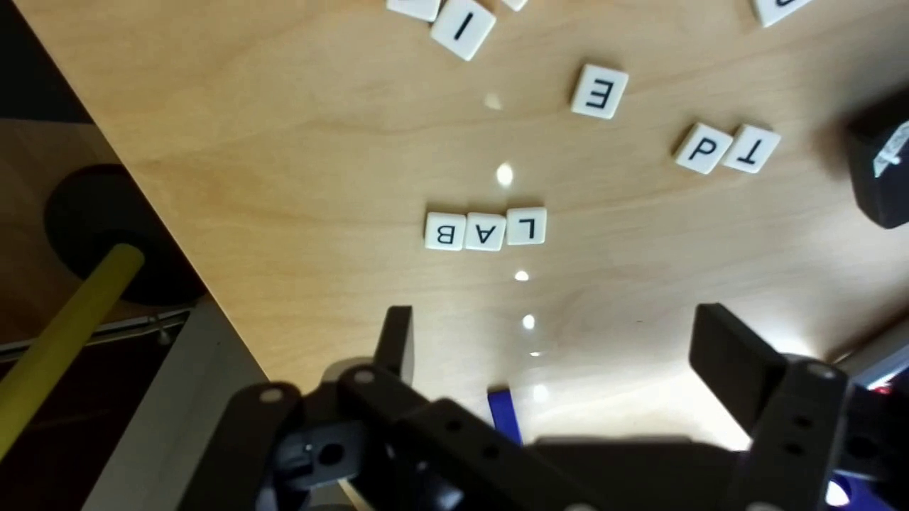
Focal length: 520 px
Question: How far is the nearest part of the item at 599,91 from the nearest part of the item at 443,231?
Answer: Approx. 0.068 m.

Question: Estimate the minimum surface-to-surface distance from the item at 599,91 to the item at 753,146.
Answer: Approx. 0.057 m.

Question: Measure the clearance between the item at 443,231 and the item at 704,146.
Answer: Approx. 0.097 m.

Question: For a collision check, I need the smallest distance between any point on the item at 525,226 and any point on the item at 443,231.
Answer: Approx. 0.020 m.

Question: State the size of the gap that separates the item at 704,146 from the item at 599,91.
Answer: Approx. 0.036 m.

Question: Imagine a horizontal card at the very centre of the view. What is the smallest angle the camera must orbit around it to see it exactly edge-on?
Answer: Approx. 54°.

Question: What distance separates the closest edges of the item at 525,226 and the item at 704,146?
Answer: Approx. 0.060 m.

